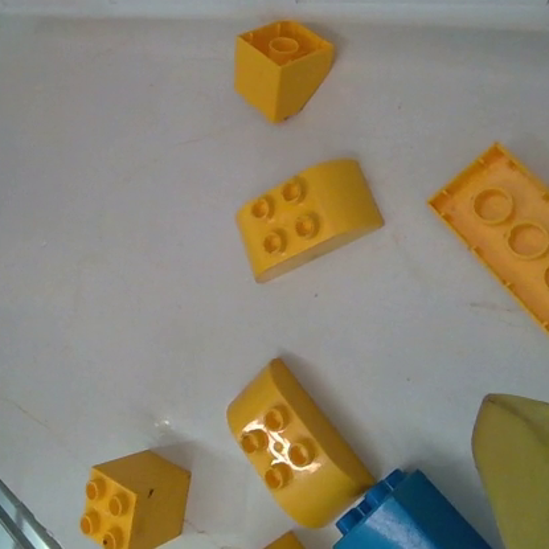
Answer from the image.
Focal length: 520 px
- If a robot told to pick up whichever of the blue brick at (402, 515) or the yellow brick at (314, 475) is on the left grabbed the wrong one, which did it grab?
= the blue brick
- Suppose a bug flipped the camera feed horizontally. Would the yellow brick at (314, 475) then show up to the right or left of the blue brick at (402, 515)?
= right
